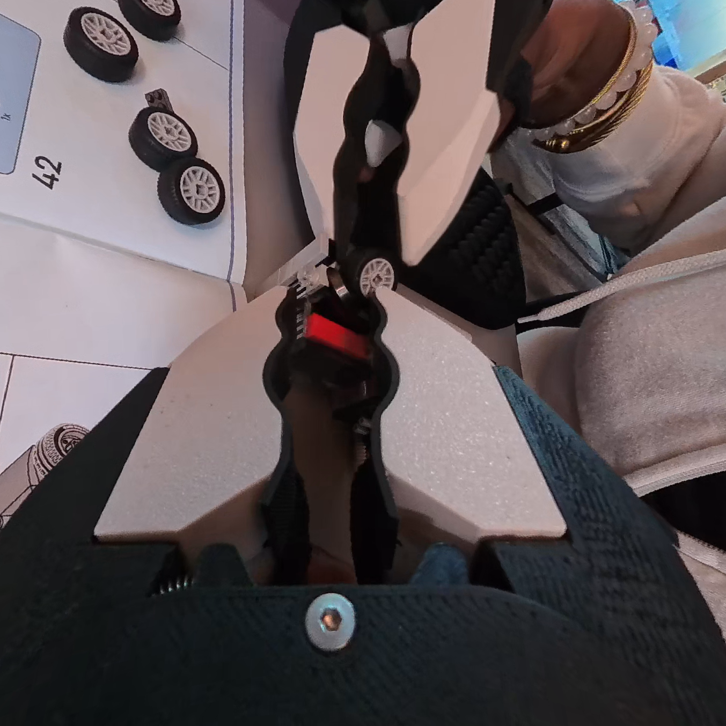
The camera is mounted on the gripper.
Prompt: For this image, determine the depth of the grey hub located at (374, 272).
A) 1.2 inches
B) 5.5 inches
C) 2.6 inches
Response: B) 5.5 inches

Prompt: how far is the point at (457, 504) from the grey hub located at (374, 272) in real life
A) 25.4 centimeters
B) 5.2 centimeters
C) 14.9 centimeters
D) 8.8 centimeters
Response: D) 8.8 centimeters

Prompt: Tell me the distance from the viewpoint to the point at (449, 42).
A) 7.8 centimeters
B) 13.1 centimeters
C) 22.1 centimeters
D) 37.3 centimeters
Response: B) 13.1 centimeters

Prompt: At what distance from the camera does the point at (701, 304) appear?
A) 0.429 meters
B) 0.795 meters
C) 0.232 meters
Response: C) 0.232 meters

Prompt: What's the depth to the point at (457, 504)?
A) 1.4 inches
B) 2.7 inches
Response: B) 2.7 inches

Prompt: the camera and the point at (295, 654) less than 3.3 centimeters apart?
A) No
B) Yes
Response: A) No

